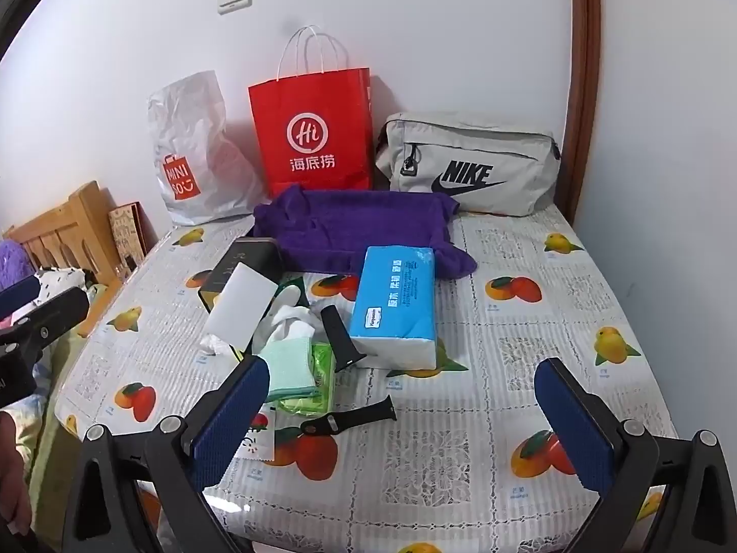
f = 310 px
If the picture were flipped upside down, would the grey Nike pouch be above the blue tissue pack?
(1) yes
(2) no
2

Splitting the image down the middle and listing items per half, on which half's list, left or right, does the grey Nike pouch appear?
(1) right
(2) left
1

Which direction, left or right, would a camera pan that heads toward the grey Nike pouch?
(1) left
(2) right
2

Pulled directly away from the camera, would the grey Nike pouch lead the way ahead of the blue tissue pack?
(1) yes
(2) no
1

